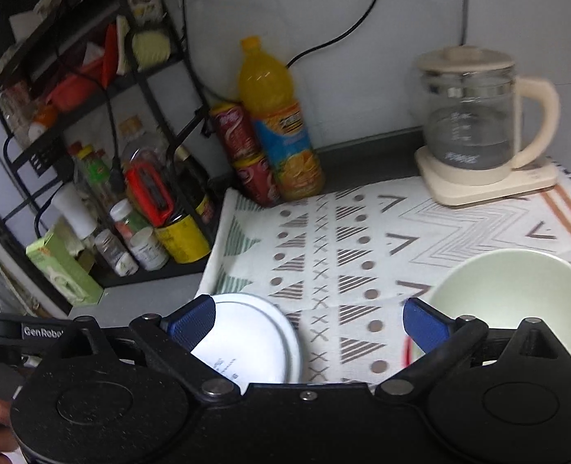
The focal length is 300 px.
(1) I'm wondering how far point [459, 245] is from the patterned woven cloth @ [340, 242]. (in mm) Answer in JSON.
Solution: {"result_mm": 162}
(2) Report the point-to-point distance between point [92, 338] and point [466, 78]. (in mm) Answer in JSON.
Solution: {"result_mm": 404}
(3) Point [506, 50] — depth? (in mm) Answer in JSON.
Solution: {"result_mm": 376}
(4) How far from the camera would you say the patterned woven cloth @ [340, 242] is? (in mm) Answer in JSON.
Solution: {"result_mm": 419}
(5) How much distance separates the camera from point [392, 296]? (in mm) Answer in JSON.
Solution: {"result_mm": 324}
